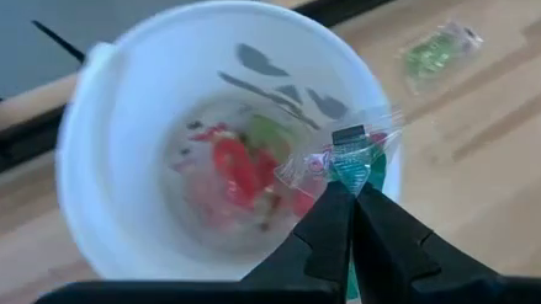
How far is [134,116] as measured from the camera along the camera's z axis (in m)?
0.22

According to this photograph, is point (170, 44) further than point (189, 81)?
No

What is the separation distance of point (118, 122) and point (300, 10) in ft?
0.53

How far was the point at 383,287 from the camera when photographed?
2.83 inches

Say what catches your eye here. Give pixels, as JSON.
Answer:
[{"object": "bluish clear-wrapped candy", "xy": [349, 164]}]

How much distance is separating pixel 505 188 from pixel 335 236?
0.940 feet

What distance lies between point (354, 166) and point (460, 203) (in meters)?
0.23

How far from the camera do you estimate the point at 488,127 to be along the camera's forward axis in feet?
1.00

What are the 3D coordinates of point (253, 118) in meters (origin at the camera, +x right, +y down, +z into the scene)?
(-0.011, -0.023, 0.280)

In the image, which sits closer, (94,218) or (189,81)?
(94,218)

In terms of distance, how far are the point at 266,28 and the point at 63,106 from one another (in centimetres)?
16.4

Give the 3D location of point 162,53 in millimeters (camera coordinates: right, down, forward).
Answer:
(-53, -49, 202)

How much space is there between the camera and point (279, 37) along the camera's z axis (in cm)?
20.6

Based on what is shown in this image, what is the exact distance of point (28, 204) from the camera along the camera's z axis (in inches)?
11.15

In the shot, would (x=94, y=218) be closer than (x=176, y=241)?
Yes

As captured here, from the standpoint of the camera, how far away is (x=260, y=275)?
60 mm

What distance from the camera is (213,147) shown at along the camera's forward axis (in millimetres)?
271

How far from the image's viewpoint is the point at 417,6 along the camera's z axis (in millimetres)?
317
